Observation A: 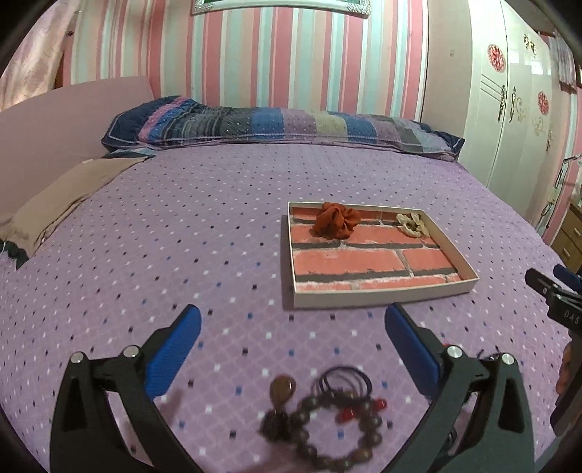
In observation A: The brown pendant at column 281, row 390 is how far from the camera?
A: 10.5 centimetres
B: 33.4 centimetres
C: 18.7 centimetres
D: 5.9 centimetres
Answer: C: 18.7 centimetres
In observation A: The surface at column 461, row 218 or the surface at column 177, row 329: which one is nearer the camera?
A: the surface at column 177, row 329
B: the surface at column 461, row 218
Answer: A: the surface at column 177, row 329
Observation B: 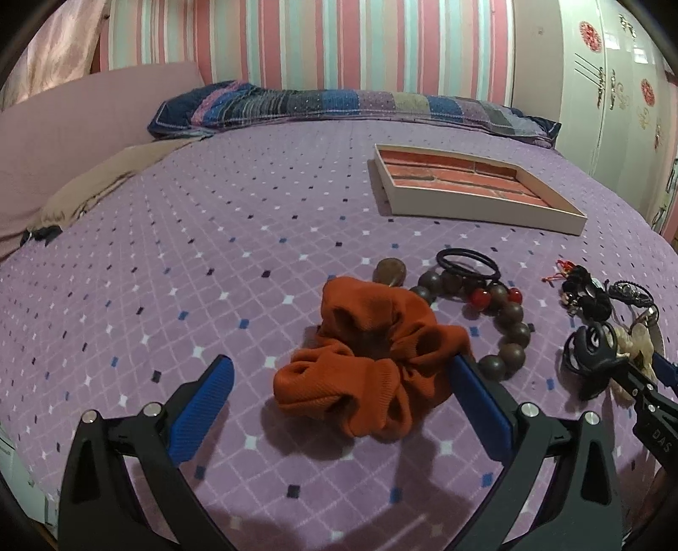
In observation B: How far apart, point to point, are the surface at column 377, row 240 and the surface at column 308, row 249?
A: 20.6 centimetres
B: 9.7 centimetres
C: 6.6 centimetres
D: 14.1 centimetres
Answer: C: 6.6 centimetres
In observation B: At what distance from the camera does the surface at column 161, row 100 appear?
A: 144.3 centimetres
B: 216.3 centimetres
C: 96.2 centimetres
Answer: C: 96.2 centimetres
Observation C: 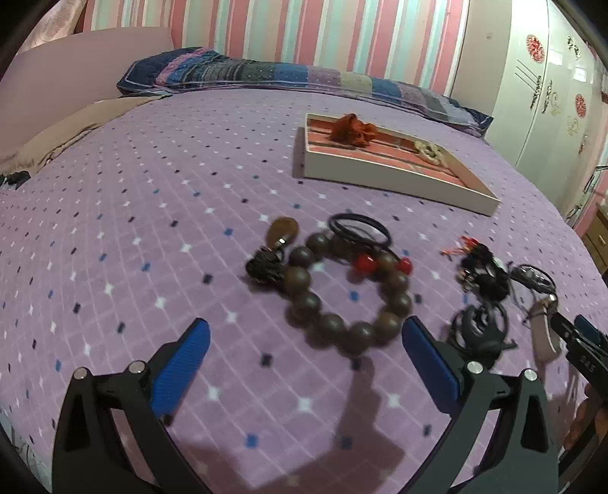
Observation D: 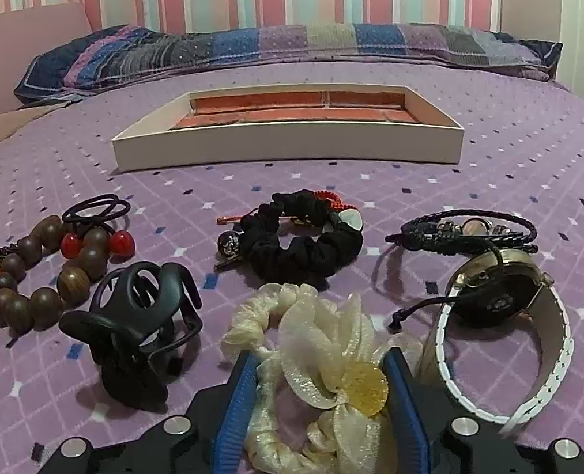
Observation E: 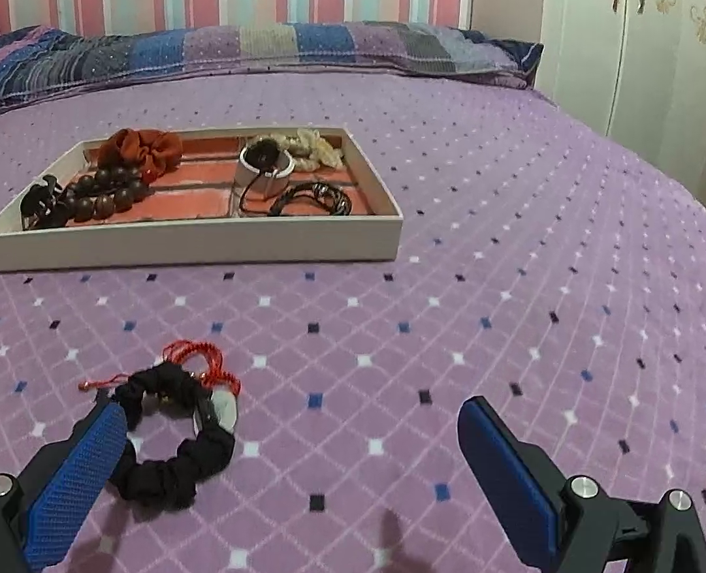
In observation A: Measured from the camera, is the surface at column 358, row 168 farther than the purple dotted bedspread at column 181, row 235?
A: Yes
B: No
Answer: A: Yes
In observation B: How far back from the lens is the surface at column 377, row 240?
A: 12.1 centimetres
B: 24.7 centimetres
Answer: B: 24.7 centimetres
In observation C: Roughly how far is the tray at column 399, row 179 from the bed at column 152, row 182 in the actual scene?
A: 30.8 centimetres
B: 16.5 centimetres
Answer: A: 30.8 centimetres
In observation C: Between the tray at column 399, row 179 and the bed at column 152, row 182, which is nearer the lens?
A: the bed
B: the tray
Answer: A: the bed
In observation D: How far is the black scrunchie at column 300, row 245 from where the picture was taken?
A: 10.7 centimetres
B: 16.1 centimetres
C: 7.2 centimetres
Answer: B: 16.1 centimetres
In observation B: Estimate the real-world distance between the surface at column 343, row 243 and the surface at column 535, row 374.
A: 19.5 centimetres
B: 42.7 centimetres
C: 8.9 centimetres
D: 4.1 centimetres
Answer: A: 19.5 centimetres
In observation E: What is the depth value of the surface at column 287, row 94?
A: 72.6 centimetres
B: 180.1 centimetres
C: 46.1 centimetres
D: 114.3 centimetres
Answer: A: 72.6 centimetres
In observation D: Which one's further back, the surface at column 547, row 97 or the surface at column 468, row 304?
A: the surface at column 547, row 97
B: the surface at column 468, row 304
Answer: A: the surface at column 547, row 97
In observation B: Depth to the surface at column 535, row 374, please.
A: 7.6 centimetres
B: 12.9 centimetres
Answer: B: 12.9 centimetres
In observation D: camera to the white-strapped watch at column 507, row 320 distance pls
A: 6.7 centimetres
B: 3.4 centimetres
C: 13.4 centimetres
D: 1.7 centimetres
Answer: C: 13.4 centimetres
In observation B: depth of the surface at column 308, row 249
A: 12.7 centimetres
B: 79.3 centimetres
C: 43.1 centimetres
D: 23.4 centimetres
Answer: D: 23.4 centimetres
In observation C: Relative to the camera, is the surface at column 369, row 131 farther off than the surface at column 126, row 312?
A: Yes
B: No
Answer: A: Yes
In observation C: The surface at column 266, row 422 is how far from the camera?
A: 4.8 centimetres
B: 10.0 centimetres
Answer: B: 10.0 centimetres
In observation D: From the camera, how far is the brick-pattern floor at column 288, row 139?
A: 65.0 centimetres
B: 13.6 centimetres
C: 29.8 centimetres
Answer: C: 29.8 centimetres
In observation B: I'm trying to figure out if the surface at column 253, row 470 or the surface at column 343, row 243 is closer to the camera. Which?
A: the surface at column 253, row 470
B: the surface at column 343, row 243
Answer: A: the surface at column 253, row 470
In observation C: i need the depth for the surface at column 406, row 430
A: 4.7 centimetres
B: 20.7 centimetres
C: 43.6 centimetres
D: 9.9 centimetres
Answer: D: 9.9 centimetres
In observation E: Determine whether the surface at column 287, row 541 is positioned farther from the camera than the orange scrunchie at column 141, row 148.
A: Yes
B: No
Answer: B: No
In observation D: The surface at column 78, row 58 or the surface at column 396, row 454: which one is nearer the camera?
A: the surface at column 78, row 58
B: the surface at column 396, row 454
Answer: B: the surface at column 396, row 454
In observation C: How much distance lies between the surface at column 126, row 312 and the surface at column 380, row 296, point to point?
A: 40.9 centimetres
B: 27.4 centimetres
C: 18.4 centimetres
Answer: C: 18.4 centimetres
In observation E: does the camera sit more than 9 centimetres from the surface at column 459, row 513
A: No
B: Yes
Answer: B: Yes
